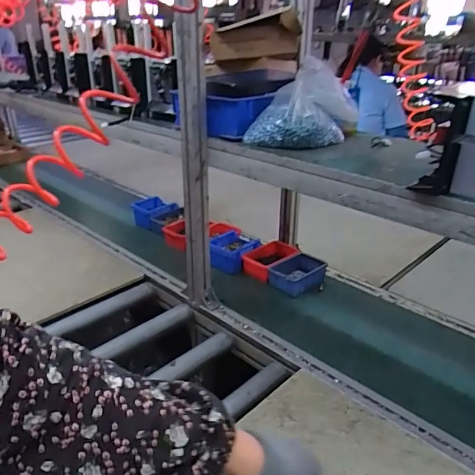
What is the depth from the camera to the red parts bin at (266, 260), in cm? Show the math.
Edges: (248, 275), (283, 242)
True size parallel to the image plane ≈ 13.4 cm
Apparent size = √((283 − 248)² + (275 − 242)²) = 48 px
Focal length ≈ 440 px
Depth = focal length × true size ÷ apparent size = 440 × 13.4 ÷ 48 = 122.8 cm
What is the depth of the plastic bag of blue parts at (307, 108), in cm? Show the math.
Edges: (322, 60), (249, 145)
True size parallel to the image plane ≈ 22.1 cm
Apparent size = √((322 − 249)² + (145 − 60)²) = 112 px
Depth = focal length × true size ÷ apparent size = 440 × 22.1 ÷ 112 = 86.8 cm
